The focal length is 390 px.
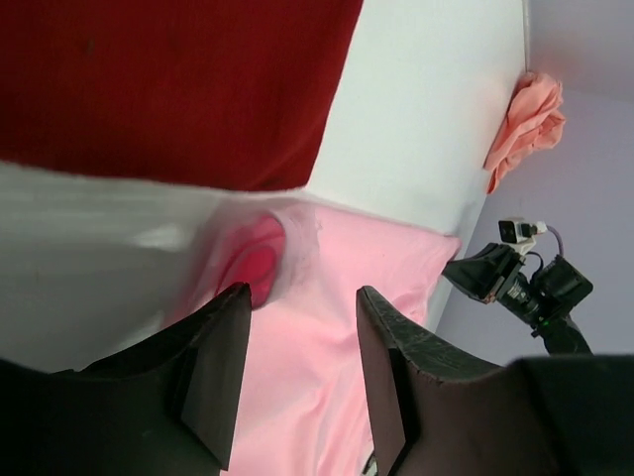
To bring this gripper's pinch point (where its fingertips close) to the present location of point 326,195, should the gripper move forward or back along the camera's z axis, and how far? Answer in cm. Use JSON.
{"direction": "forward", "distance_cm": 6.0}

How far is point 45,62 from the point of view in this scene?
0.191 ft

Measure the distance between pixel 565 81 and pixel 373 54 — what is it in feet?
2.565

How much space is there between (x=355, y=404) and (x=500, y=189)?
2.317 ft

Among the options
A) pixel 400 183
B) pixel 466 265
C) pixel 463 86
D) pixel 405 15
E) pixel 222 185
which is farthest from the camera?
pixel 466 265

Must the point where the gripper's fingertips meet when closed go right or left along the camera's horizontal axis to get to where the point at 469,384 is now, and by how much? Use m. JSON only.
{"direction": "right", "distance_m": 0.023}

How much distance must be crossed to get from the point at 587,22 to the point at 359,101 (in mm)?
534

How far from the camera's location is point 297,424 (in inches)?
11.36

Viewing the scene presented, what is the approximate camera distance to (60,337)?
0.105m

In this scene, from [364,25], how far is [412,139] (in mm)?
130

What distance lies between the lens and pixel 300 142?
0.108 metres

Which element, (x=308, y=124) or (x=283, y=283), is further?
(x=283, y=283)

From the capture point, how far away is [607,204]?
0.822 metres

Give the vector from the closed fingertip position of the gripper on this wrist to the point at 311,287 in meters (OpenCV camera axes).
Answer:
(0.001, 0.009, 0.079)

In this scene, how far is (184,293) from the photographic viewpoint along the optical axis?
0.465 ft

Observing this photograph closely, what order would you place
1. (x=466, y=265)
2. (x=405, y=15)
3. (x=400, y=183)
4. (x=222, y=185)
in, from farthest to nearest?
(x=466, y=265)
(x=400, y=183)
(x=405, y=15)
(x=222, y=185)

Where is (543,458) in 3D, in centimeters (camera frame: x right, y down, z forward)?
(1.9, 1.8, 3.2)

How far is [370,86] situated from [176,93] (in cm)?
15.3

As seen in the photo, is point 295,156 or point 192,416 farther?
point 295,156

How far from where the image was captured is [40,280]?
0.095 m

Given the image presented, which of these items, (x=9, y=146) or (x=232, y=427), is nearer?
(x=9, y=146)

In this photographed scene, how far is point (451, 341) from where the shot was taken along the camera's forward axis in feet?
3.286

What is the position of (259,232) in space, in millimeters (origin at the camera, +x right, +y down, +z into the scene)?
(-26, -5, 163)

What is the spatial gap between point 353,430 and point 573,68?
73.6 cm

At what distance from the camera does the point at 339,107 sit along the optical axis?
18.8 cm

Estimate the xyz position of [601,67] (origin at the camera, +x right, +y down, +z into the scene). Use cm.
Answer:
(49.0, -30.5, 66.7)

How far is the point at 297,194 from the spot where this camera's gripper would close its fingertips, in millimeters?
52
